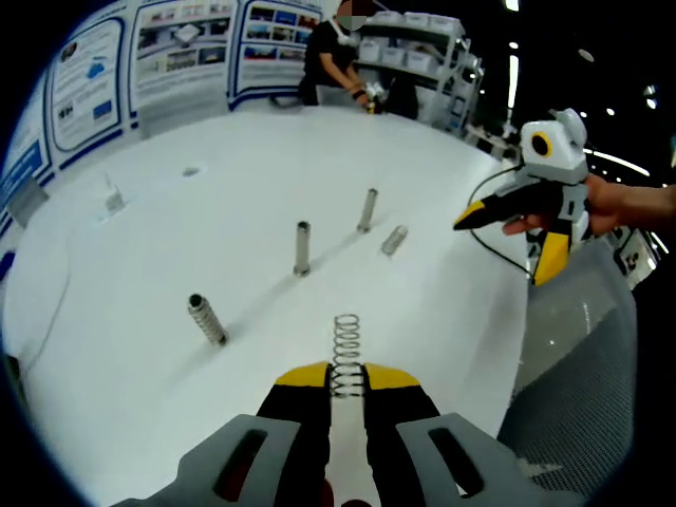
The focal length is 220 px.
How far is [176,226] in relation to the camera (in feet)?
0.789

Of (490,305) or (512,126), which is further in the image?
(512,126)

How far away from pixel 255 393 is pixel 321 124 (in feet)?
2.742

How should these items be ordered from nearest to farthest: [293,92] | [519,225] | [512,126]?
[519,225]
[293,92]
[512,126]

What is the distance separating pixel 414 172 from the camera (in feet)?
1.624

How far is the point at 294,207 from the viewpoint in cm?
30.5

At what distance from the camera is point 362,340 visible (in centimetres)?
18.5

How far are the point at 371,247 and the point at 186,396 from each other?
0.818 ft

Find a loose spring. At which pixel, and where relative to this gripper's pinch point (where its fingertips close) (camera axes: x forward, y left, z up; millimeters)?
(393, 239), offset (157, -61, 83)

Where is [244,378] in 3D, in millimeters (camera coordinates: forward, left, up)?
(143, 74, -92)

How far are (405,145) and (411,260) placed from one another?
599 mm

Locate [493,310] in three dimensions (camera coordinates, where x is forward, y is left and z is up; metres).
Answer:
(0.230, -0.191, -0.064)

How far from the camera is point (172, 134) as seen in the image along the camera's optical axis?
1.820ft

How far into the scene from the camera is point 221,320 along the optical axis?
0.172 metres

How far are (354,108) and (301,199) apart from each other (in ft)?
4.370

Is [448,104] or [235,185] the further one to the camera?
[448,104]

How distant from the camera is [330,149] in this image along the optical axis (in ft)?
1.666

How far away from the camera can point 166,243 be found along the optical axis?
0.217 metres
